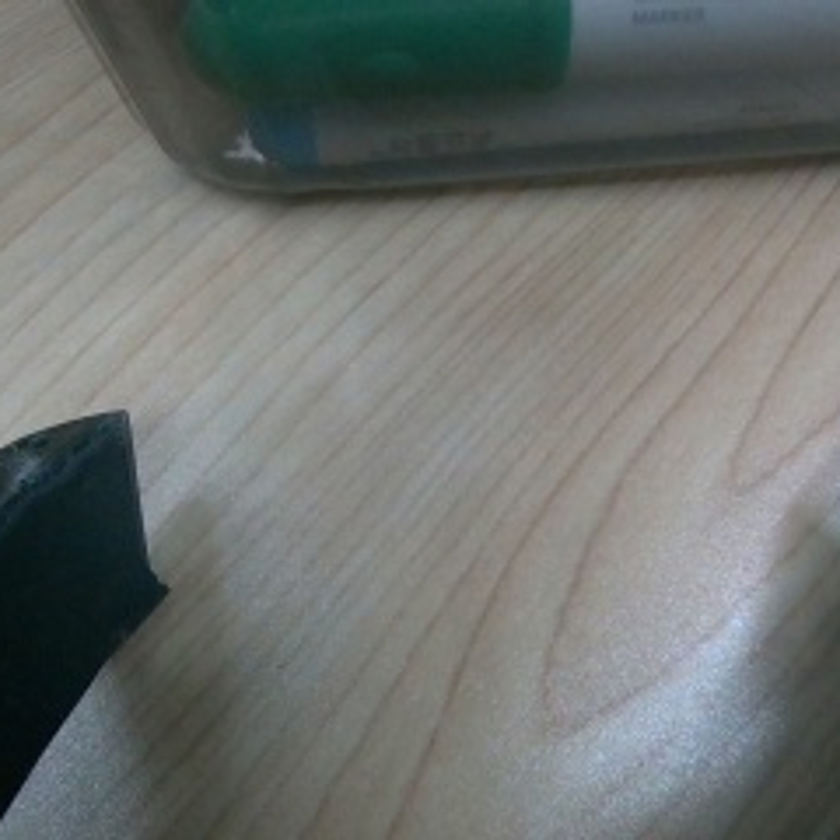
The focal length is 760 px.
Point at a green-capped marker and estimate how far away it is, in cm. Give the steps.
Location: (379, 43)
Edges: (194, 54), (568, 54)
Size in the image = 568 - 194 = 374 px
Real size ≈ 4.8 cm
Distance from the camera = focal length · real size / size in the image = 760 · 4.8 / 374 = 9.8 cm
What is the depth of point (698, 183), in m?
0.127
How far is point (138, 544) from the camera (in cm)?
8.4
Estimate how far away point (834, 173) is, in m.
0.128
